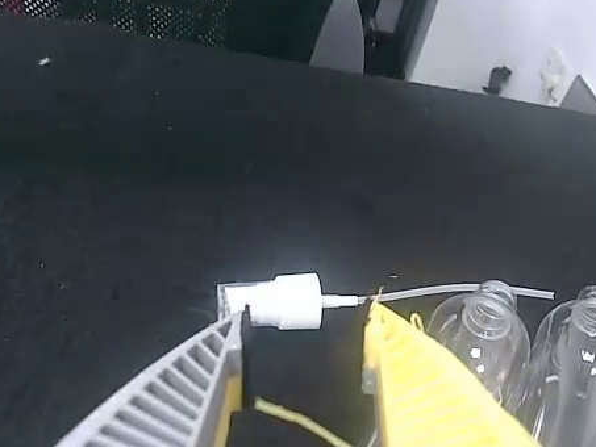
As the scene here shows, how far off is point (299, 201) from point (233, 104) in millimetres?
93

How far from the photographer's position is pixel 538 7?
6.348ft

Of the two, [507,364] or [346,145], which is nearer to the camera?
[507,364]

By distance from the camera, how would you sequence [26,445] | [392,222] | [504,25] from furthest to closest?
[504,25]
[392,222]
[26,445]

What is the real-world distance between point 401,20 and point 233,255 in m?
2.055

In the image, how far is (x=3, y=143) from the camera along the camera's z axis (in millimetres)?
310

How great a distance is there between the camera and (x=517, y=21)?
1.983 m

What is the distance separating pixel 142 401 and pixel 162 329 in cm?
14.7

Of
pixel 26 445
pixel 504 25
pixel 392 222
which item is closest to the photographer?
pixel 26 445

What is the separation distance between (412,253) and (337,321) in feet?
0.218

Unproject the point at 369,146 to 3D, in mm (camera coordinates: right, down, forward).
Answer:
(44, -48, 373)

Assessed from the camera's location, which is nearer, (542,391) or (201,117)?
(542,391)

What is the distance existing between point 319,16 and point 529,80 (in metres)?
1.735

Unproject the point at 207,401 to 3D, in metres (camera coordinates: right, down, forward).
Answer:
(-0.015, 0.030, 0.102)

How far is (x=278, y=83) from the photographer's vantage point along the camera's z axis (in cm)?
40.5

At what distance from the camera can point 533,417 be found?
0.681 ft

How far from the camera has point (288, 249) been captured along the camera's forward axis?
29.2 cm

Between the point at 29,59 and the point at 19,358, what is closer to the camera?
the point at 19,358

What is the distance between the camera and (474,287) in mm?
295

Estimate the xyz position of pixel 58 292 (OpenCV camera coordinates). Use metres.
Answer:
(-0.098, 0.028, 0.248)

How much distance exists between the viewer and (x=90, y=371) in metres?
0.225

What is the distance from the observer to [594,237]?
0.349 meters

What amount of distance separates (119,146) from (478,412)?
269mm
